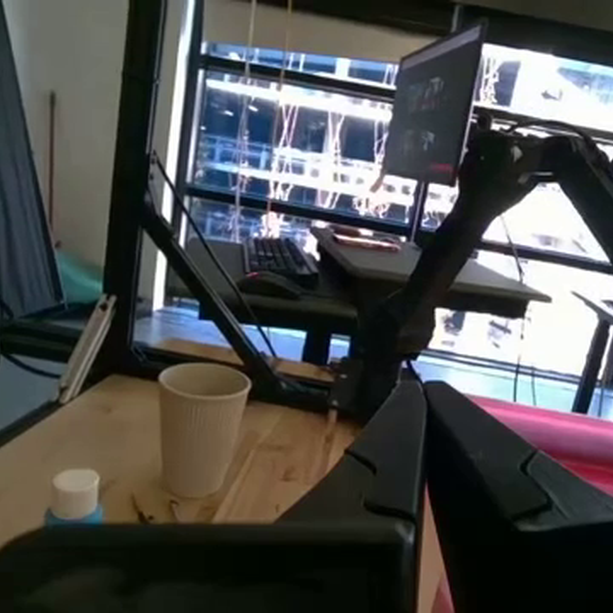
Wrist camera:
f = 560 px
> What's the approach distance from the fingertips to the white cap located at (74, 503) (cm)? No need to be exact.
18
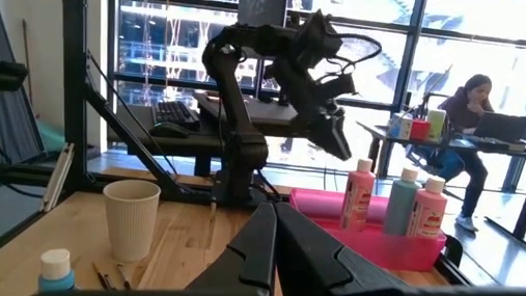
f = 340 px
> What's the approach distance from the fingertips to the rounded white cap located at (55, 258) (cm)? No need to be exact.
19
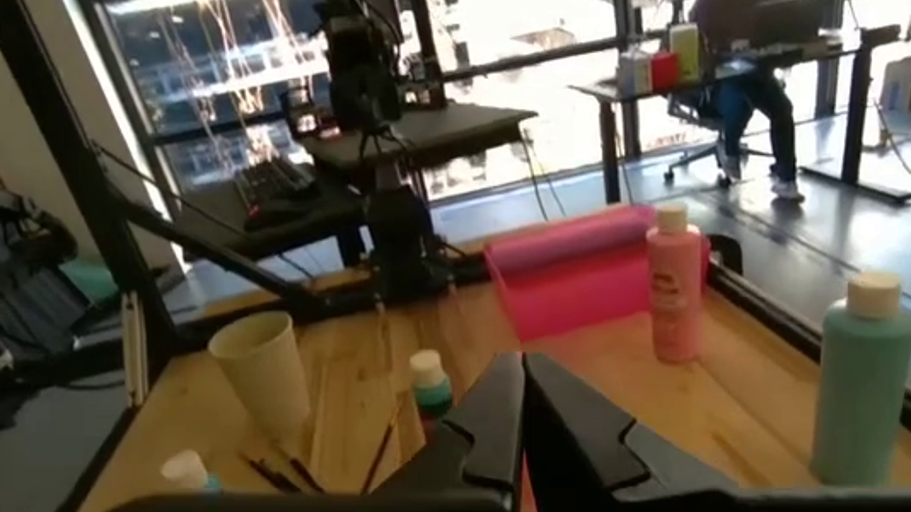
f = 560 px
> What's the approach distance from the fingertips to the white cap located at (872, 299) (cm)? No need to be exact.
22
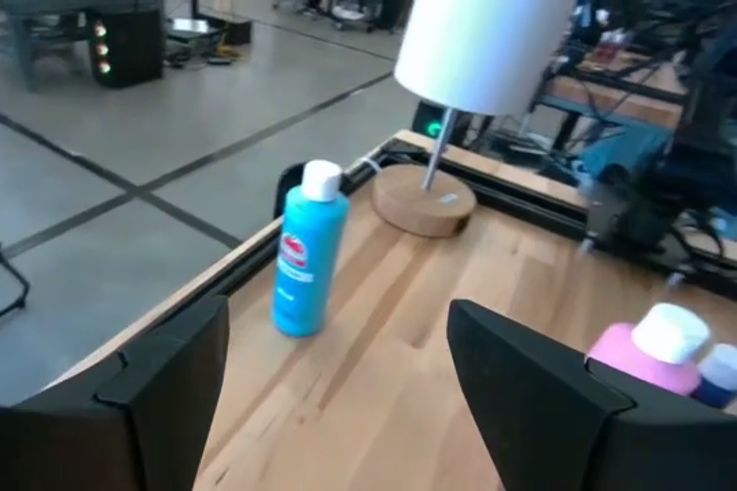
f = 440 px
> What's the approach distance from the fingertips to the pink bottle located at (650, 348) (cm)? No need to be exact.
12
